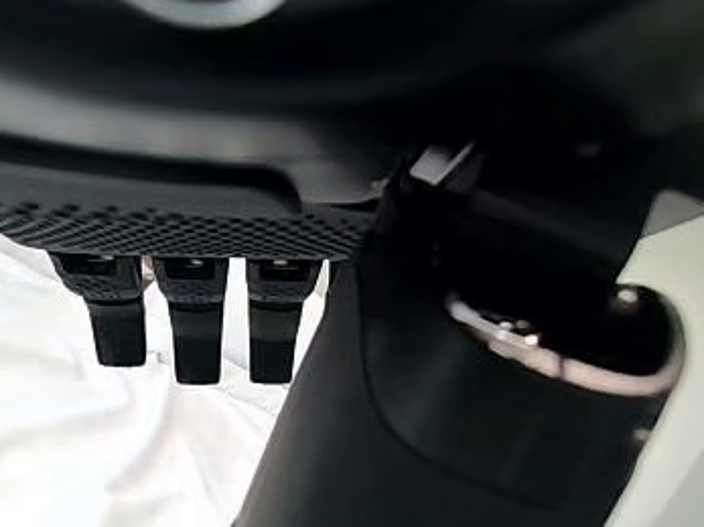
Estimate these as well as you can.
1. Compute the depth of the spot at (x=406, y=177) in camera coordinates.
approximately 6.6 centimeters
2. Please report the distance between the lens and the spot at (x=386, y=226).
approximately 6.7 centimeters
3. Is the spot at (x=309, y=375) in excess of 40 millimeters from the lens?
yes
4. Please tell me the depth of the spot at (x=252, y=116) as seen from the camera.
approximately 4.8 centimeters
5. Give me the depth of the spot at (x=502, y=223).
approximately 6.3 centimeters
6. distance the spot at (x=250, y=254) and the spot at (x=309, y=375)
approximately 3.3 centimeters
